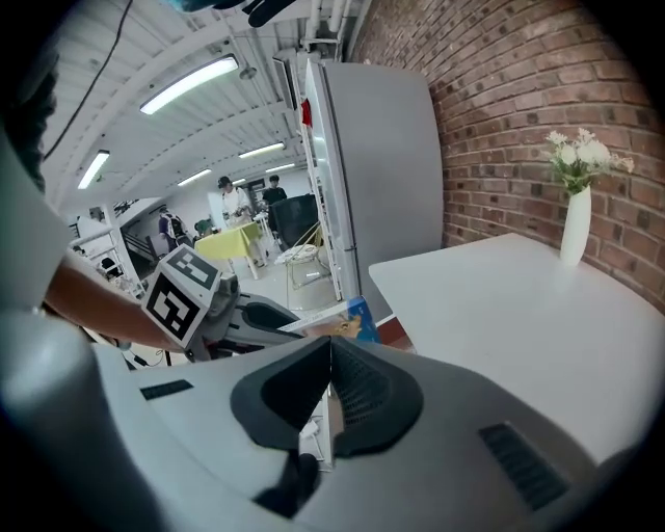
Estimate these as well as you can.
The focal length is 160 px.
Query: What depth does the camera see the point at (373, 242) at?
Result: 0.698 m.
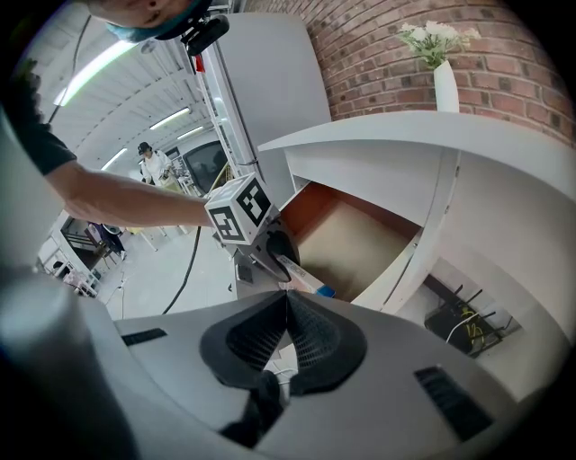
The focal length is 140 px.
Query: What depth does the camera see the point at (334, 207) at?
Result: 0.388 m.
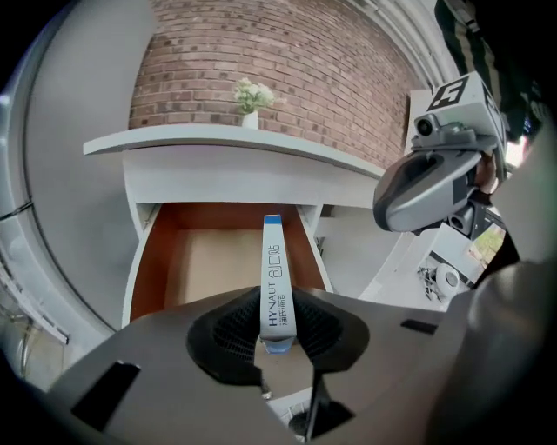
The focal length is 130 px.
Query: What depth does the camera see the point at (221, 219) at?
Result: 0.300 m.
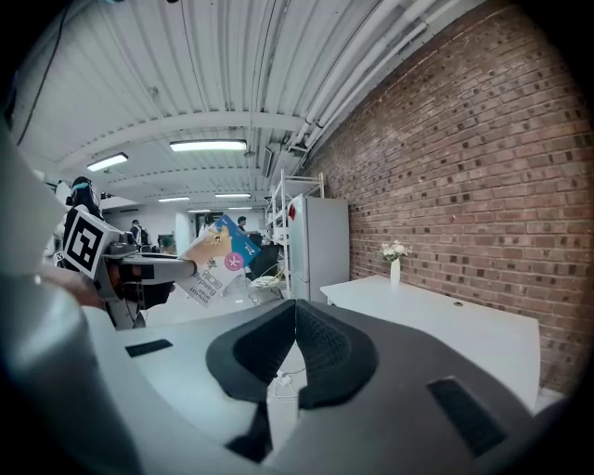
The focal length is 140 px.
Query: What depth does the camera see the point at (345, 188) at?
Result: 1.579 m.
